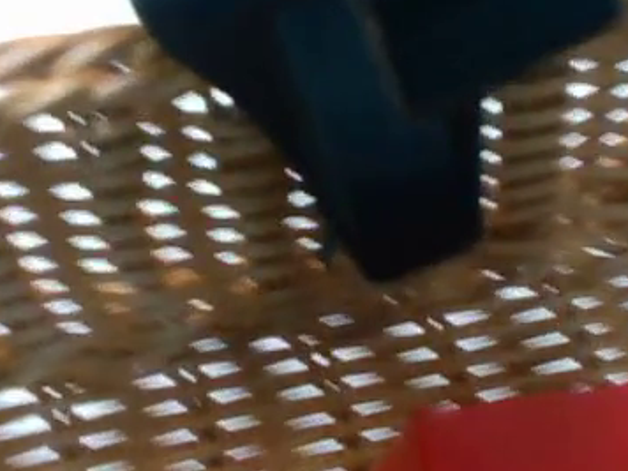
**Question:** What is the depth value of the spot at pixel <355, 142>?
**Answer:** 6.5 inches

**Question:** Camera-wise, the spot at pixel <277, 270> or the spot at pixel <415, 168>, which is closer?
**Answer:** the spot at pixel <415, 168>

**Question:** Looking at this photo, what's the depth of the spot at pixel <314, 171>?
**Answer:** 6.7 inches

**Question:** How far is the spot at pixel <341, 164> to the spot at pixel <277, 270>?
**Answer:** 2.5 inches

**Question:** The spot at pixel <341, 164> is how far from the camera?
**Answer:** 6.6 inches

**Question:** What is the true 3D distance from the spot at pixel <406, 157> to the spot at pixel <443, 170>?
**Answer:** 0.4 inches

